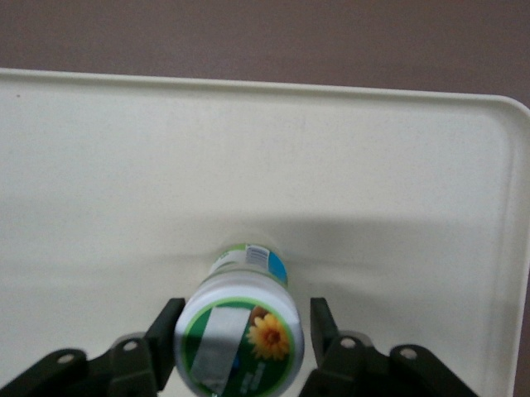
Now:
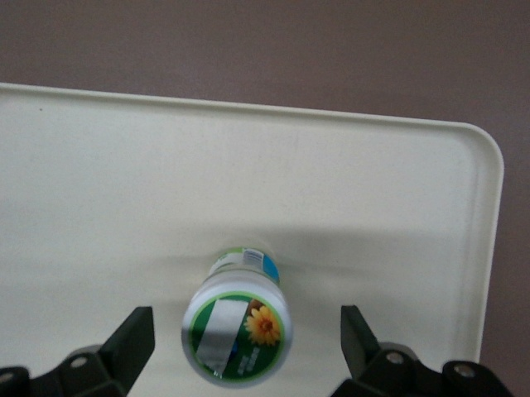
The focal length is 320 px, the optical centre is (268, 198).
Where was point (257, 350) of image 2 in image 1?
[262, 365]
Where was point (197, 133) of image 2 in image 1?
[192, 117]
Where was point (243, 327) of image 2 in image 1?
[245, 338]
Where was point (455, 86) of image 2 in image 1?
[485, 54]
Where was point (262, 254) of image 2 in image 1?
[267, 251]
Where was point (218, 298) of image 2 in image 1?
[215, 306]
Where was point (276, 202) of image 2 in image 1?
[282, 192]
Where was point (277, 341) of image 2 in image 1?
[286, 355]
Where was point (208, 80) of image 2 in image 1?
[202, 57]
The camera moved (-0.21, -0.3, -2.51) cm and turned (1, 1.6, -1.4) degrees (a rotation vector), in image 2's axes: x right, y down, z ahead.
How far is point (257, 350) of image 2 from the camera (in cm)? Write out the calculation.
Match in image 1: (262, 365)
Lens distortion: small
With the camera's turn undone = (262, 365) rotated by (-1, -1.6, 1.4) degrees = (249, 372)
Shift in y = 372 - 350 = 22 px
Pixels from centre = 372 - 198 = 174 px
Depth = (focal length · move down - pixels from centre · move ahead) / shift = (320 · (-0.3) - 174 · (-2.51)) / 22 = (-96 - (-436.74)) / 22 = 340.74 / 22 = 15.5 cm
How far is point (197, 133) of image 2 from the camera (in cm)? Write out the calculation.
Match in image 1: (192, 117)
Lens distortion: small
With the camera's turn undone = (192, 117) rotated by (-1, -1.6, 1.4) degrees = (185, 120)
Shift in y = 120 - 133 = -13 px
Pixels from centre = 120 - 198 = -78 px
Depth = (focal length · move down - pixels from centre · move ahead) / shift = (320 · (-0.3) - (-78) · (-2.51)) / (-13) = (-96 - 195.78) / (-13) = -291.78 / (-13) = 22.4 cm
